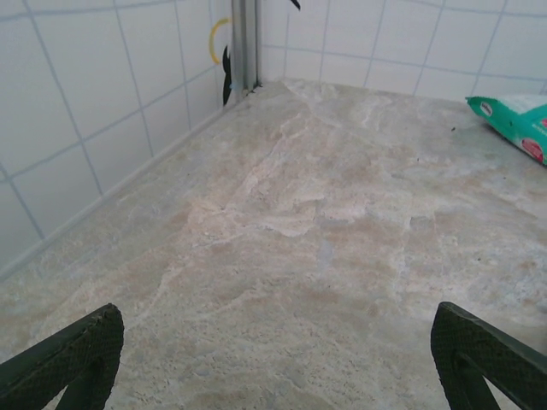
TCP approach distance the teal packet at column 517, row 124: 27.6 centimetres.
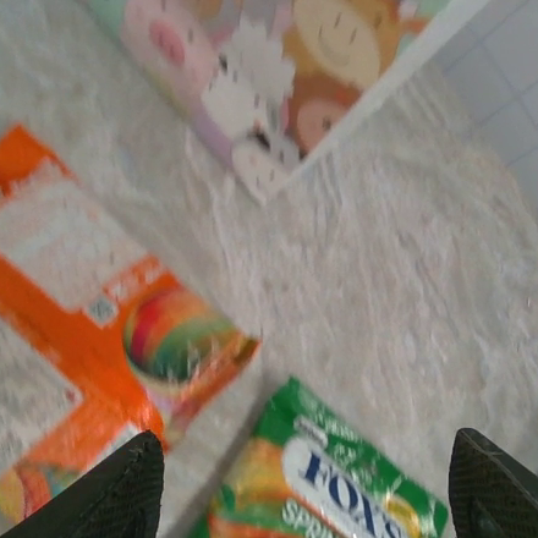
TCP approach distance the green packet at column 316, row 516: 9.3 centimetres.
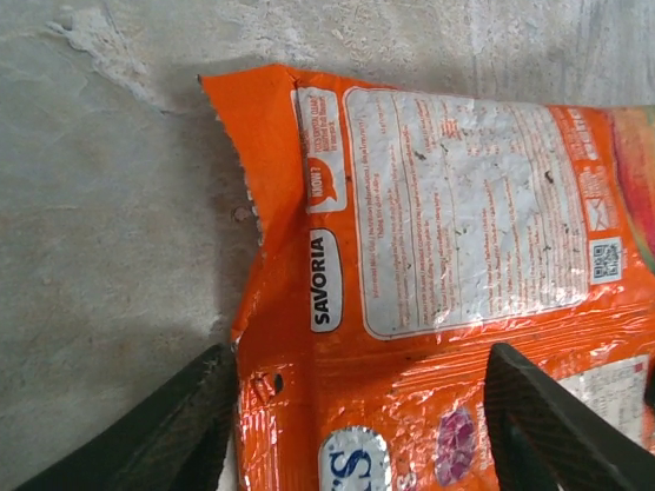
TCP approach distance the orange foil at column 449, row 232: 1.8 centimetres.
